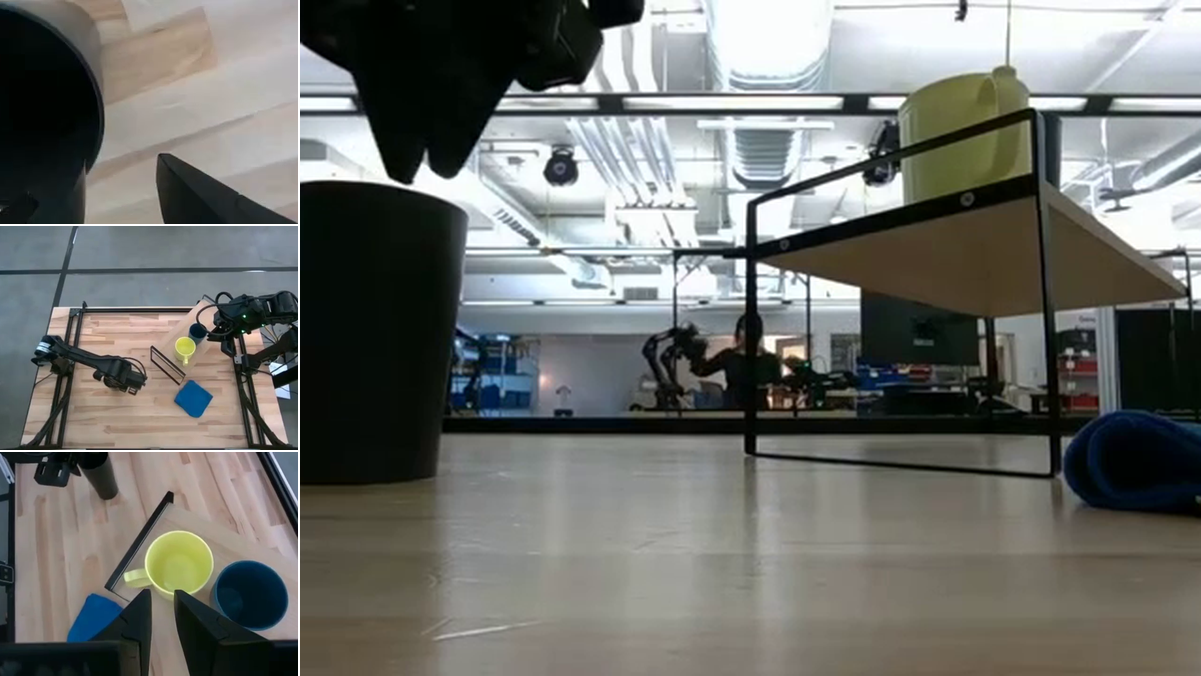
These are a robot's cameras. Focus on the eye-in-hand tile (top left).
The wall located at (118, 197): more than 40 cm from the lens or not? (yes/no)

no

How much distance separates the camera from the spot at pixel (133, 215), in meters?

about 0.287 m

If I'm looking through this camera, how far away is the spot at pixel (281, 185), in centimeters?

about 28.4 cm

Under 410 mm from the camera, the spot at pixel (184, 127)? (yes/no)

yes

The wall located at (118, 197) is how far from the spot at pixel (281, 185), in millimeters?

about 132 mm

